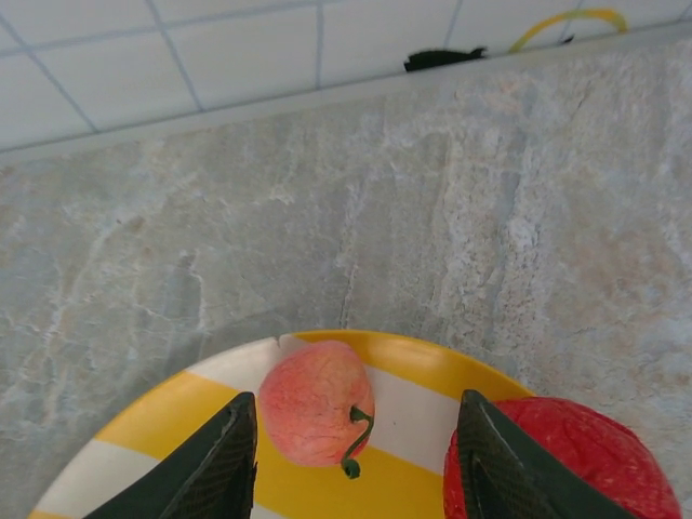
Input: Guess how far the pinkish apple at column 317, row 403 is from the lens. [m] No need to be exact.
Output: 0.13
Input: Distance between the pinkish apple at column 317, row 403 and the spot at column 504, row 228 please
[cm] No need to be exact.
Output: 12
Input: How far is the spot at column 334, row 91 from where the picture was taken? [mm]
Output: 230
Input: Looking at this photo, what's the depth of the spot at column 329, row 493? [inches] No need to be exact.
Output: 6
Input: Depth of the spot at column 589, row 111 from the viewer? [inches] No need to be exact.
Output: 9
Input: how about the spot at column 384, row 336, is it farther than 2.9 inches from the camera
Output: Yes.
